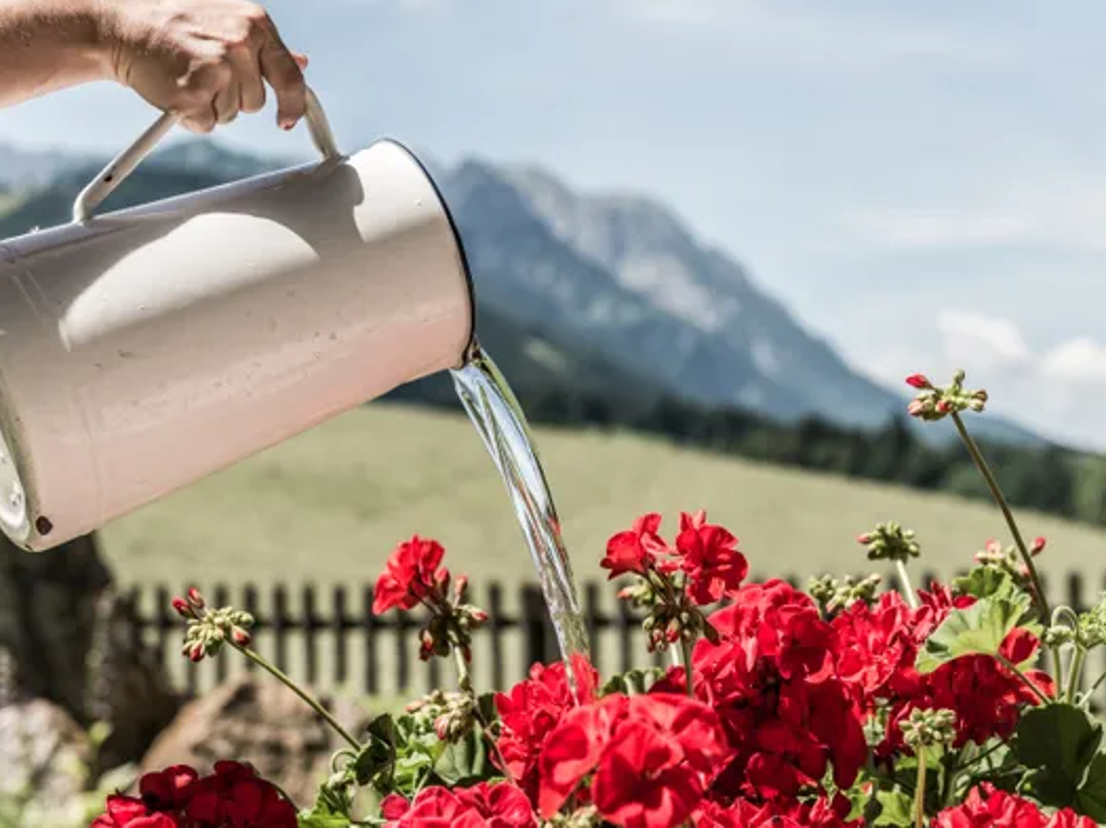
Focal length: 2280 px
**If you measured the red flower cluster at (778,696) with a tape, what would you get along its longest side?**
About 11 centimeters.

**Guess how far the red flower cluster at (778,696) is from the lens.**
About 125 centimeters.

**How far does the watering can handle at (156,135) extend at its longest?**
About 16 centimeters.

